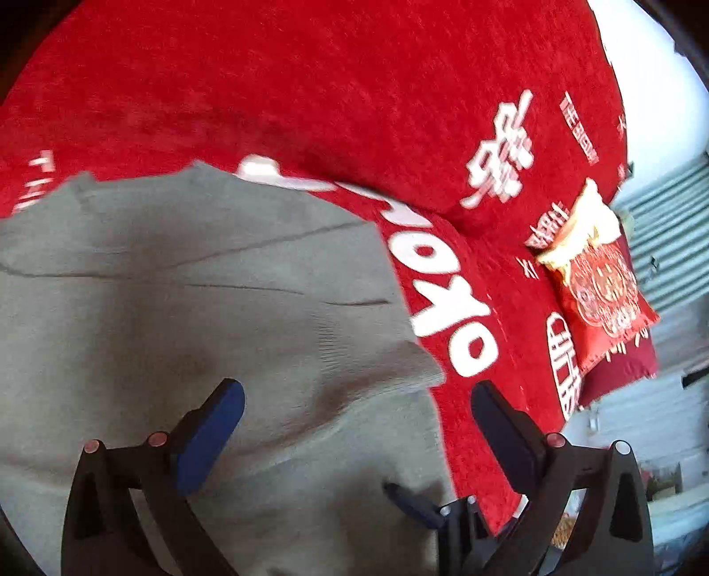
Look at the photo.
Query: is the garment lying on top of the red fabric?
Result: Yes, it's spread out on the red fabric.
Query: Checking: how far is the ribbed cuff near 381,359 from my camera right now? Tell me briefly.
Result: 8.1 inches, roughly.
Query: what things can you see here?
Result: grey long-sleeved top, red sofa cover with white lettering, cushions, black gripper parts
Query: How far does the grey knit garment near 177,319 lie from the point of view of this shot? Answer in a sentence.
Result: Its depth is about 5.7 inches.
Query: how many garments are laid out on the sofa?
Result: One
